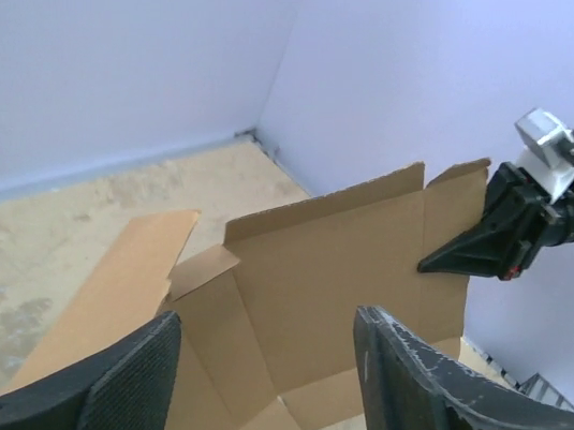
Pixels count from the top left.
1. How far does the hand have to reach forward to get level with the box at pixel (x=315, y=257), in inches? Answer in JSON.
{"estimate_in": 7.3}
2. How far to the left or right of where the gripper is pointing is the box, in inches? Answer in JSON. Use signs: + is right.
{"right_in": 0.9}
